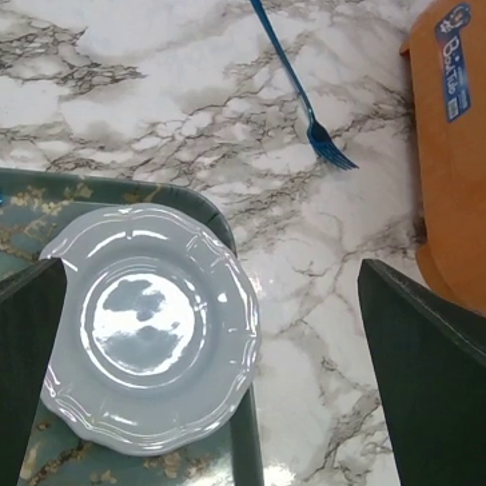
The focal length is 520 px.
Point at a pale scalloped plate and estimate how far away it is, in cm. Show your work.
Location: (156, 345)
Opposite edges: (150, 204), (150, 454)
Size in the image = 454 - 204 = 250 px
Physical size ≈ 14.8 cm
Depth = focal length × physical size / size in the image = 520 × 14.8 / 250 = 30.8 cm
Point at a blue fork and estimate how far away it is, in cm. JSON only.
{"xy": [326, 148], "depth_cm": 46.7}
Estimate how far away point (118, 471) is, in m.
0.291
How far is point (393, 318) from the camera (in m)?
0.120
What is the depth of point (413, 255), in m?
0.469
